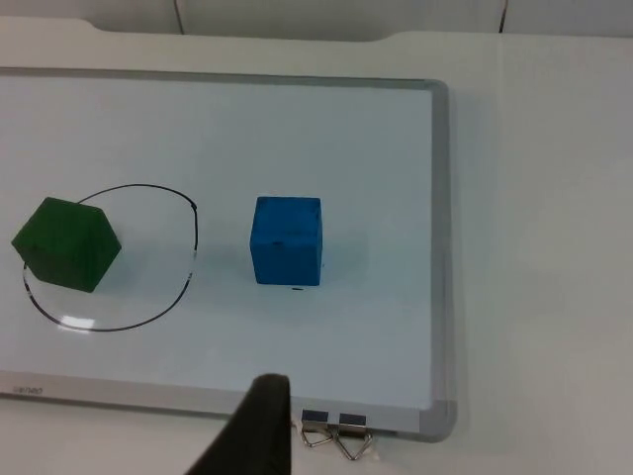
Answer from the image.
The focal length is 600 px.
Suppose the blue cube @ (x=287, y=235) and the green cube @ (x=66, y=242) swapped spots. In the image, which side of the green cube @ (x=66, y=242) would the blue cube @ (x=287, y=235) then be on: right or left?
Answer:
Left.
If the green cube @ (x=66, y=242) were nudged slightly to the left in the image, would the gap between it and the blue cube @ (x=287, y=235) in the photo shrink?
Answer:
No.
